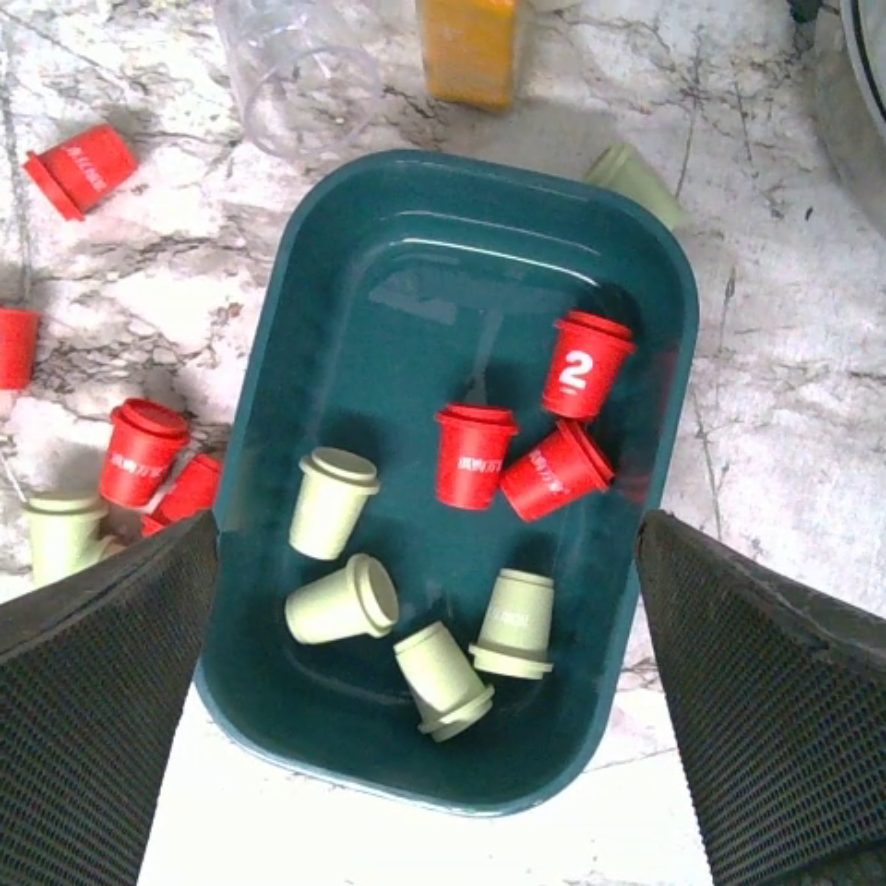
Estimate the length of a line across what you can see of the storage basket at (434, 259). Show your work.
Real size ≈ 24.3 cm
Edge pixels: (370, 790), (515, 168)
Apparent size = sqrt((515 - 370)^2 + (790 - 168)^2) = 639 px
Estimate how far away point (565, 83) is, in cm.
34.5
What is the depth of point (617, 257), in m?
0.309
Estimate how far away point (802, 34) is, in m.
0.339
